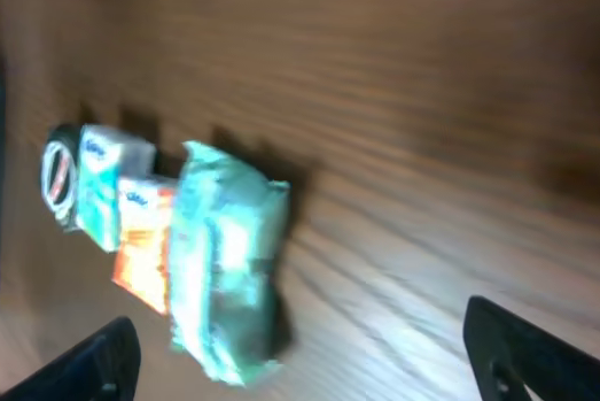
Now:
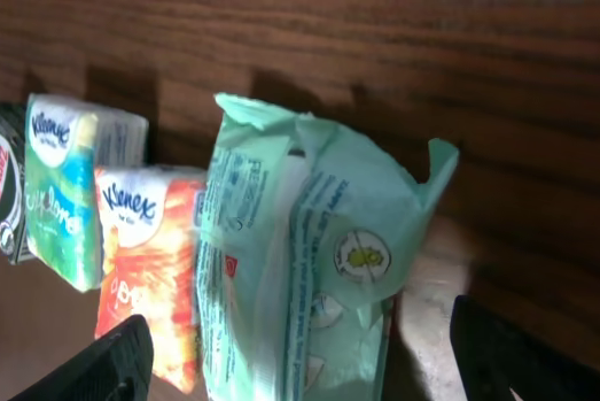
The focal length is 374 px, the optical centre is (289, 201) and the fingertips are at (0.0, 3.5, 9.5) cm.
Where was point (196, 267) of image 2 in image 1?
[170, 238]
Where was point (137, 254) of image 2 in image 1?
[139, 230]
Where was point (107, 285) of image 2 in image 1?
[121, 248]
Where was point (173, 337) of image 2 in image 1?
[157, 279]
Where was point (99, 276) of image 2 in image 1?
[117, 242]
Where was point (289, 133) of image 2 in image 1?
[217, 170]
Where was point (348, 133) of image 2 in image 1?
[249, 172]
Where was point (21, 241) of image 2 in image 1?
[73, 217]
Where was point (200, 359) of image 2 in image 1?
[169, 293]
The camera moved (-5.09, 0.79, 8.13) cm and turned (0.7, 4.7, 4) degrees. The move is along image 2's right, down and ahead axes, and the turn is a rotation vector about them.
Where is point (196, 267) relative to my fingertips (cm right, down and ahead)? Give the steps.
In image 1: (170, 238)
Lens distortion: small
Corrected for the turn = (170, 238) rotated by (-0.7, -4.7, -4) degrees = (138, 253)
Parallax in x = 138 - 196 = -58 px
Pixels from centre = 138 - 289 = -151 px
Depth = (focal length × move right - pixels from centre × move ahead) / parallax = (374 × (-5.09) - (-151) × 8.13) / (-58) = (-1903.66 - (-1227.63)) / (-58) = -676.03 / (-58) = 11.7 cm
Right of the camera = (x - centre x) × depth / focal length = (196 - 289) × 11.7 / 374 = -2.9 cm
Down from the camera = (y - centre y) × depth / focal length = (267 - 201) × 11.7 / 374 = 2.1 cm
Offset = (right, down, depth) - fingertips = (-2.9, 2.1, 11.7) - (0.0, 3.5, 9.5) = (-2.9, -1.4, 2.2) cm
Between the fingers? no
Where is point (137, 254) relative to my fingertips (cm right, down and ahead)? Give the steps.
In image 1: (139, 230)
Lens distortion: small
Corrected for the turn = (139, 230) rotated by (-0.7, -4.7, -4) degrees = (105, 248)
Parallax in x = 105 - 137 = -32 px
Pixels from centre = 105 - 289 = -184 px
Depth = (focal length × move right - pixels from centre × move ahead) / parallax = (374 × (-5.09) - (-184) × 8.13) / (-32) = (-1903.66 - (-1495.92)) / (-32) = -407.74 / (-32) = 12.7 cm
Right of the camera = (x - centre x) × depth / focal length = (137 - 289) × 12.7 / 374 = -5.2 cm
Down from the camera = (y - centre y) × depth / focal length = (254 - 201) × 12.7 / 374 = 1.8 cm
Offset = (right, down, depth) - fingertips = (-5.2, 1.8, 12.7) - (0.0, 3.5, 9.5) = (-5.2, -1.7, 3.2) cm
Between the fingers? no
